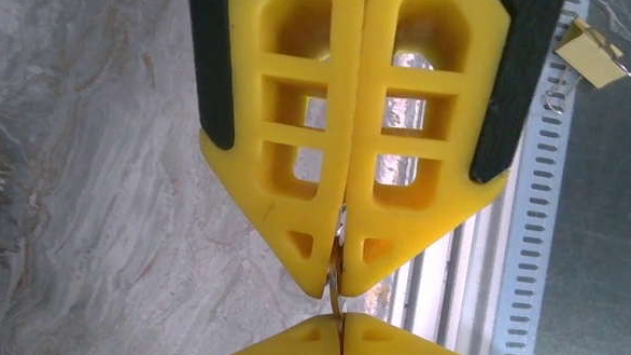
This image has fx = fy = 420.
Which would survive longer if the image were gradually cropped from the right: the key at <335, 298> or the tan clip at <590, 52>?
the key

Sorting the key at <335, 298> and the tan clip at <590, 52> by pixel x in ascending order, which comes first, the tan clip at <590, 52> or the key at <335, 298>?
the key

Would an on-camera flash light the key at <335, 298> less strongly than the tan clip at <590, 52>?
no

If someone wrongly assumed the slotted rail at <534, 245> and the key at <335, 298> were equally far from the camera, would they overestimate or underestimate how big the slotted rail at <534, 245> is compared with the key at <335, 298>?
underestimate

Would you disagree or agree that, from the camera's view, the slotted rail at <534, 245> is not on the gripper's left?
agree

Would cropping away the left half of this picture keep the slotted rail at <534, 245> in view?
yes

